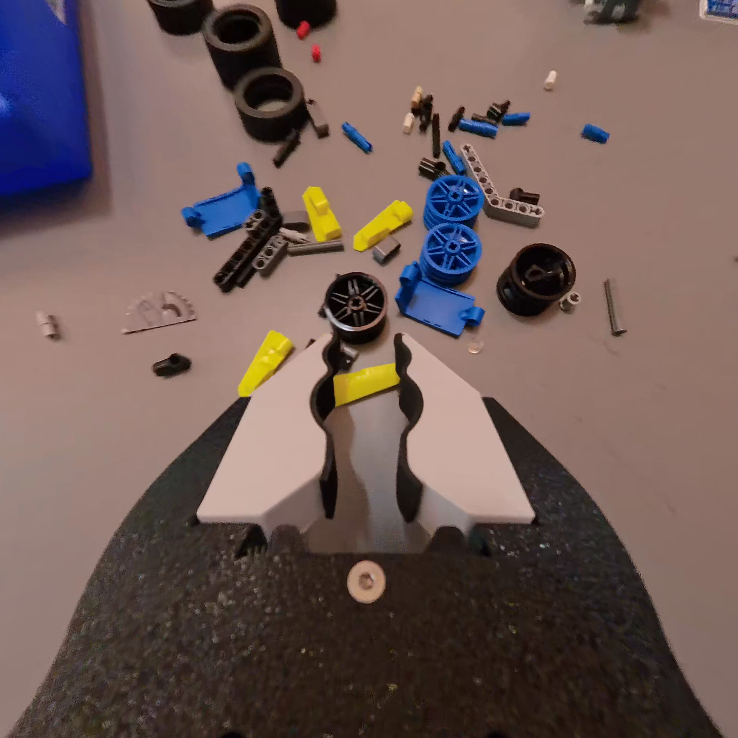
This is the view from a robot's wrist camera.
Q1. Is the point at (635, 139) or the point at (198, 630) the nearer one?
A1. the point at (198, 630)

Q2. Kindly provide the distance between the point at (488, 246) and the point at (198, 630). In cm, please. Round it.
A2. around 20 centimeters

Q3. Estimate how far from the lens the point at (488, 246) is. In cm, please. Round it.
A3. around 18 centimeters

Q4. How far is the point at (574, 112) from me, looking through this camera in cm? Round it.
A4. around 20 centimeters

